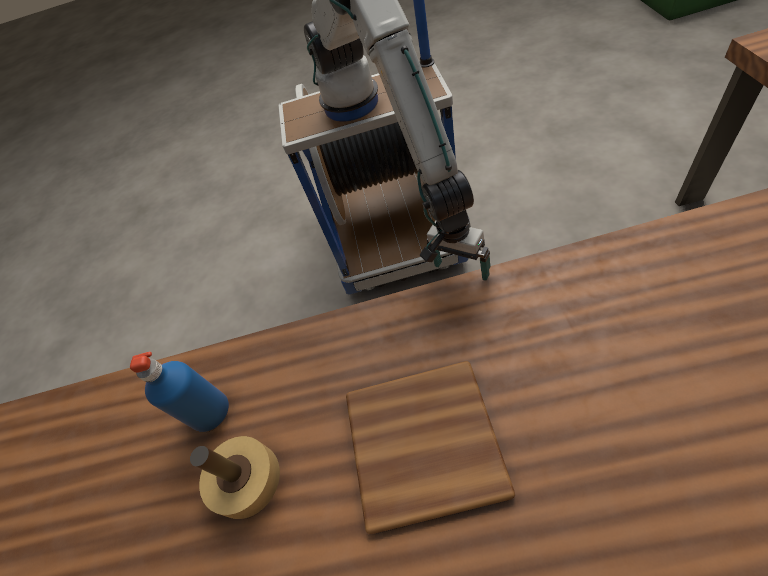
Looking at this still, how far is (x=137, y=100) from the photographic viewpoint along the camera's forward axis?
11.507 feet

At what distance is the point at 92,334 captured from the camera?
2.160 m

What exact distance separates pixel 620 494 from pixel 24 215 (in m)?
3.566

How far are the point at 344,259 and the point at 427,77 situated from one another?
0.766 metres

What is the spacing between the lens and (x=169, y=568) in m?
0.787

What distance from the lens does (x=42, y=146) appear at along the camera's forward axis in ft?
11.080

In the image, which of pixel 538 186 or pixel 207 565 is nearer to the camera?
pixel 207 565

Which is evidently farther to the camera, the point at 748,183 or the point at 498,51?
the point at 498,51

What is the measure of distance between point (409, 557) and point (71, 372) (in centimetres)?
199.1

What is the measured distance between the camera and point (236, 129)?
297.4 cm

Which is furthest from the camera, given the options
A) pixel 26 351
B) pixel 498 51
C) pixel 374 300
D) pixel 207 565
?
pixel 498 51

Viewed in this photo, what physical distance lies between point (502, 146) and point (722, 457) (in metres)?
1.936

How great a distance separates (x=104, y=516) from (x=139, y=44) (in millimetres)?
4630

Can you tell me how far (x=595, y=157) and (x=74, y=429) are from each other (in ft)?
7.570

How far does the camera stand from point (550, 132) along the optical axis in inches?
92.38

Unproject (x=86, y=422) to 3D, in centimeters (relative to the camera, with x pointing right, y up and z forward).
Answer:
(-66.8, -30.2, 99.6)

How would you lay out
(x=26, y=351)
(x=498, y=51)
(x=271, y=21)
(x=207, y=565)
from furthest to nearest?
(x=271, y=21) → (x=498, y=51) → (x=26, y=351) → (x=207, y=565)

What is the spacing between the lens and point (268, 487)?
801 mm

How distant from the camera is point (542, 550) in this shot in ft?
2.279

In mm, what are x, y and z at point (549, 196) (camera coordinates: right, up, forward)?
(781, 432, 2092)

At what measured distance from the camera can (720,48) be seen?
2.468m

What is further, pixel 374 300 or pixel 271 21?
pixel 271 21

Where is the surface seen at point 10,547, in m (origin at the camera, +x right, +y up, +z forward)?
(-0.729, -0.507, 0.865)
